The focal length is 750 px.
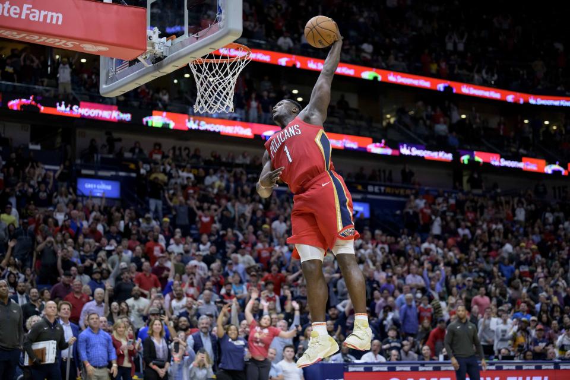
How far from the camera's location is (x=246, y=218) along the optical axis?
72.9 ft

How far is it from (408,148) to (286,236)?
1118cm

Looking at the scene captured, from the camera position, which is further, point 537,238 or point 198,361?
point 537,238

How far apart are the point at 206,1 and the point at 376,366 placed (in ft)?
26.2

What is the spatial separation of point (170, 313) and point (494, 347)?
758 centimetres

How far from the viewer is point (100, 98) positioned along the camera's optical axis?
24469 millimetres

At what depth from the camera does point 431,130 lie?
32.8 m

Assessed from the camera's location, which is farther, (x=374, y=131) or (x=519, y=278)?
(x=374, y=131)

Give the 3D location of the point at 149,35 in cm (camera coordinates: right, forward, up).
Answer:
(-137, 755, 156)

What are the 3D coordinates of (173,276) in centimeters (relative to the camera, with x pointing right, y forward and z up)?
(-249, 1661, -192)

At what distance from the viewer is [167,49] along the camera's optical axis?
7555 millimetres

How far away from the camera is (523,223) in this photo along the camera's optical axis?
2919cm

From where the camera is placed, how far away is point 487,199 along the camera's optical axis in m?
30.6

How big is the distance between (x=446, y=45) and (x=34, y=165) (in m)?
22.0

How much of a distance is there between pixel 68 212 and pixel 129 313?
5.72 m

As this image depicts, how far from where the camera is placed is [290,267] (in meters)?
19.4

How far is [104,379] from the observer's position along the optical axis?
1188 centimetres

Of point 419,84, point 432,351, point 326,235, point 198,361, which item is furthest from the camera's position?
point 419,84

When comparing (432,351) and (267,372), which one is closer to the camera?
(267,372)

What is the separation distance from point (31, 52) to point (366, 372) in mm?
19748

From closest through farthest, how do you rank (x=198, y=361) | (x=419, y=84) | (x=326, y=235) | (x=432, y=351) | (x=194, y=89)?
(x=326, y=235) → (x=198, y=361) → (x=432, y=351) → (x=194, y=89) → (x=419, y=84)

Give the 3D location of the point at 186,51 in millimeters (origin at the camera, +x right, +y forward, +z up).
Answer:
(-970, 7332, 1360)

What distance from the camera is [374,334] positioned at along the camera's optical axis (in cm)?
1616
